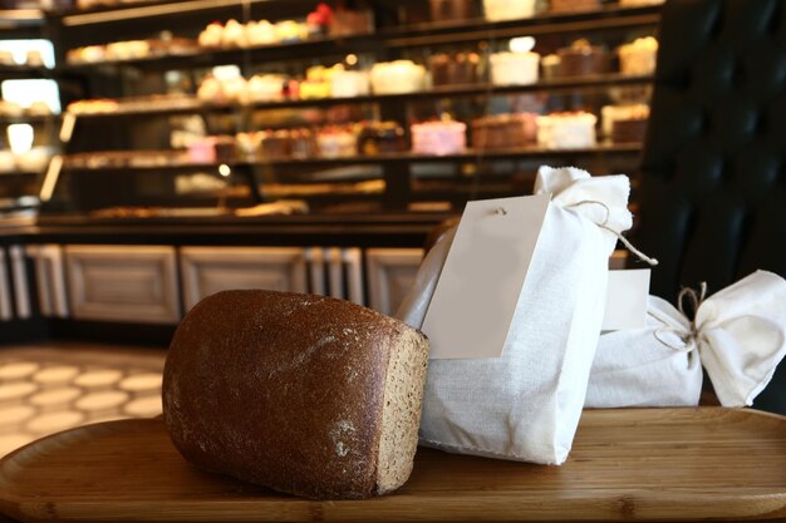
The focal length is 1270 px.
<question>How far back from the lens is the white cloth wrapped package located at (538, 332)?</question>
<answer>0.927 m</answer>
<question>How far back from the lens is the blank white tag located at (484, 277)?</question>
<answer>0.974 m</answer>
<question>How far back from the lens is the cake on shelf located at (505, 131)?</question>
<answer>3.770 m</answer>
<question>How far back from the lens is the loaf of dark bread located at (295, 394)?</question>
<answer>0.875 m</answer>
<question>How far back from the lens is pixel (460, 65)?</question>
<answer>3.799 m</answer>
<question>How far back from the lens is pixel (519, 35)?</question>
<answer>3.717 m</answer>
